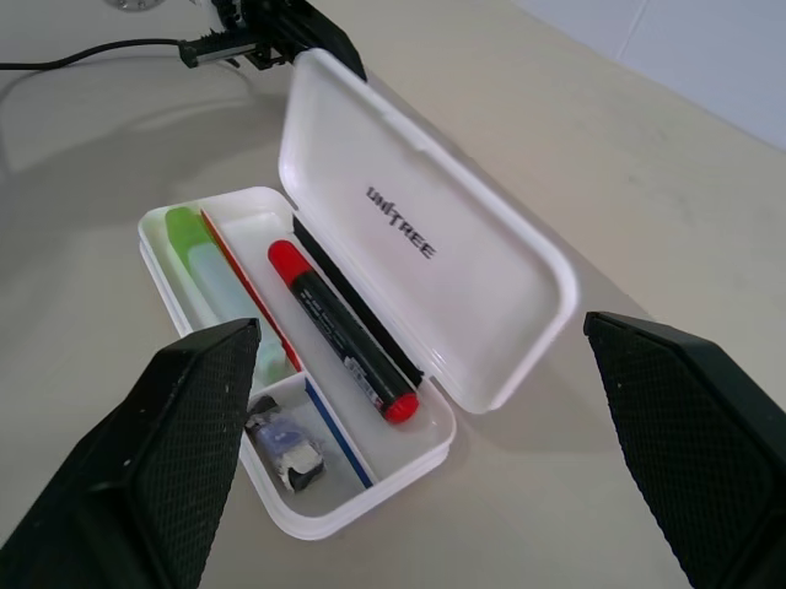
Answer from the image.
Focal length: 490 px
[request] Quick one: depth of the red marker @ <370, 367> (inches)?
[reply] From where the picture was taken, the red marker @ <370, 367> is about 8.5 inches away.
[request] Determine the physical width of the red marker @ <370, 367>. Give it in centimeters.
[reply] To grasp the red marker @ <370, 367>, the gripper must open about 1.6 centimeters.
